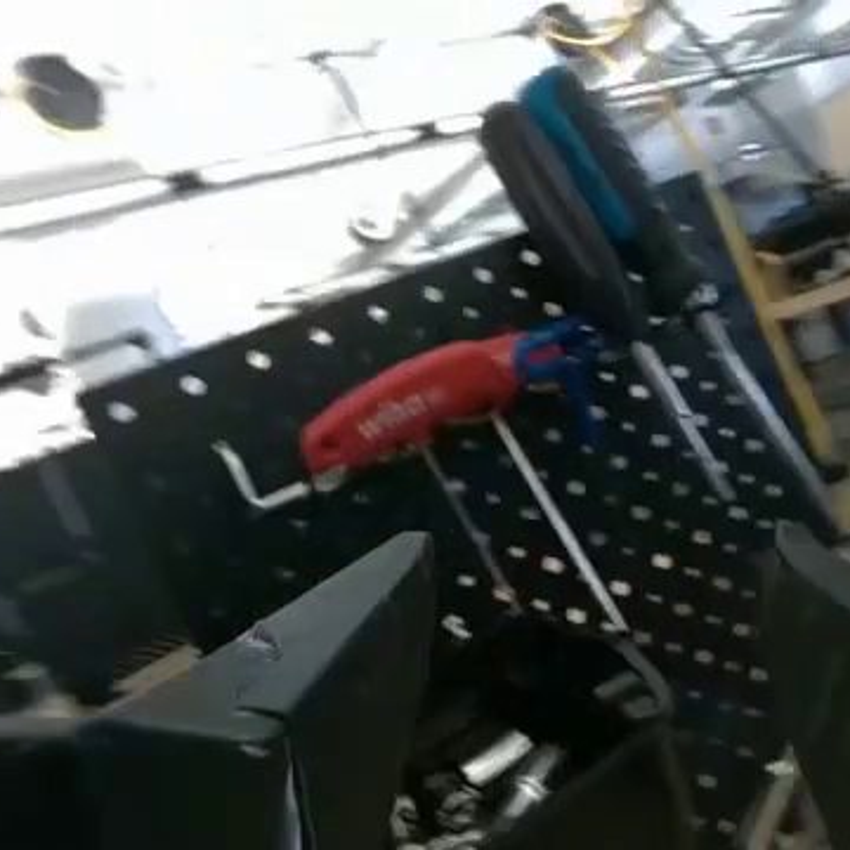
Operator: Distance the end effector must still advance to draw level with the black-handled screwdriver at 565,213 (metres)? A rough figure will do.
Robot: 0.25 metres
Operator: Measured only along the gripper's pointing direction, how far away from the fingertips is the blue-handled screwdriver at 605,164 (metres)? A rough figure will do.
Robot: 0.26 metres
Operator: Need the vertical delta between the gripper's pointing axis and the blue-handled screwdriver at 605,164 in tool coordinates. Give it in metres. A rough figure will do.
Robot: 0.05 metres up
